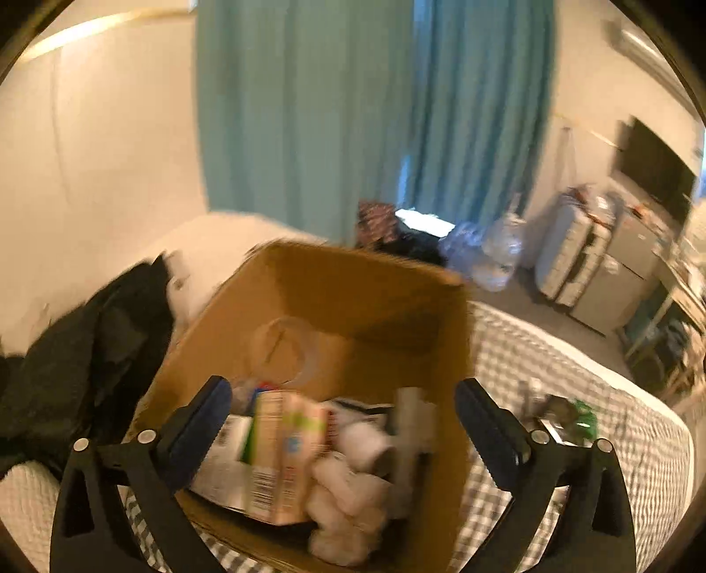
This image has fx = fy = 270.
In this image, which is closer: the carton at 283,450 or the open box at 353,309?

the carton

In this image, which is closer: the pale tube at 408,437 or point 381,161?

the pale tube at 408,437

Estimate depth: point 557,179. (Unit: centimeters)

about 118.3 centimeters

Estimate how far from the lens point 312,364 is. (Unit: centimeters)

about 32.4 centimeters

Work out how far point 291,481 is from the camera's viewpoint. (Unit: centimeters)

about 15.5 centimeters

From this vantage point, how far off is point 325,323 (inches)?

about 13.5 inches

